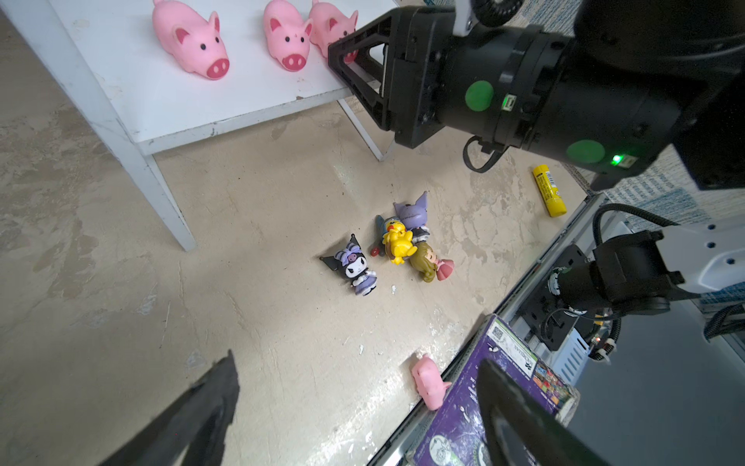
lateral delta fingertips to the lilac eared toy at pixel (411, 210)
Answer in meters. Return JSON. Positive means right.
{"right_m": 0.078}
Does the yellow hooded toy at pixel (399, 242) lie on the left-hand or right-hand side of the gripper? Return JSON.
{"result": "right"}
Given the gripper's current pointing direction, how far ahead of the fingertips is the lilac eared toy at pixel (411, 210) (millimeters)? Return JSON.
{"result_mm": 265}
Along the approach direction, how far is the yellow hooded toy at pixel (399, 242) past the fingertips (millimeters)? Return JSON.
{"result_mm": 213}
